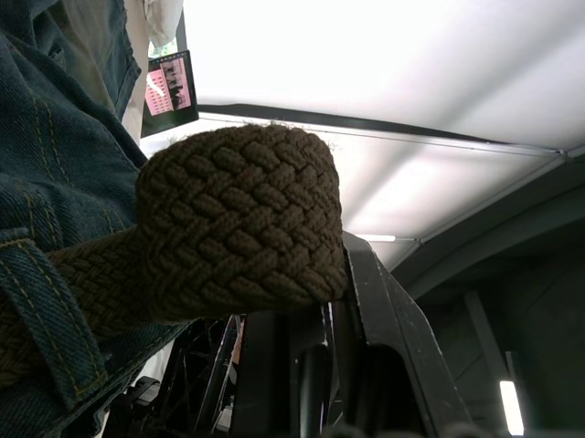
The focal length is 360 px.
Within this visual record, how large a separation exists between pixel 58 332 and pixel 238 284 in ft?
0.144

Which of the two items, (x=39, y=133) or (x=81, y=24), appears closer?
(x=39, y=133)

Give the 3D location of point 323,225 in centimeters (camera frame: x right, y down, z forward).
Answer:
(0.6, 0.1, 7.1)

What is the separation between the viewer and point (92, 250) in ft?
0.261

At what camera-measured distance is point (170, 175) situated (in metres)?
0.067

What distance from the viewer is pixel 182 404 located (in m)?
0.161

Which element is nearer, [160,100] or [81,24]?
[81,24]

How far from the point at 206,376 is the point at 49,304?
9.9cm

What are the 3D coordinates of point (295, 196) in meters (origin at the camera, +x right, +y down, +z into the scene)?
(0.001, -0.004, 0.069)

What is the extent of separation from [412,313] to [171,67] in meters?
0.996

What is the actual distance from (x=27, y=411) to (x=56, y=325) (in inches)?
0.89

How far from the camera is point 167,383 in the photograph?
0.547ft

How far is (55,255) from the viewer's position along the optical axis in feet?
0.277

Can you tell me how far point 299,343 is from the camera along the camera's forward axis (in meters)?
0.064

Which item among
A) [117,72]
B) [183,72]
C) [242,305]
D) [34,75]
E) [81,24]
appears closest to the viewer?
[242,305]

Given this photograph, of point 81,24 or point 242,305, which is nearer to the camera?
point 242,305

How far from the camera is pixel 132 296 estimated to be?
7.5 centimetres

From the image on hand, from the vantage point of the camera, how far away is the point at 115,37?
1.372ft

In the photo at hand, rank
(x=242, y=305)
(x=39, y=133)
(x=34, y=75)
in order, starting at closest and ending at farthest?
(x=242, y=305)
(x=39, y=133)
(x=34, y=75)

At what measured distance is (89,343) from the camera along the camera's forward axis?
0.253 feet

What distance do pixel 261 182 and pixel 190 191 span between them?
13 millimetres

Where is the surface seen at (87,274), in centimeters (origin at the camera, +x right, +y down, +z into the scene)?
(-4.4, 1.2, 7.7)

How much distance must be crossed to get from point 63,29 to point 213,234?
0.284m
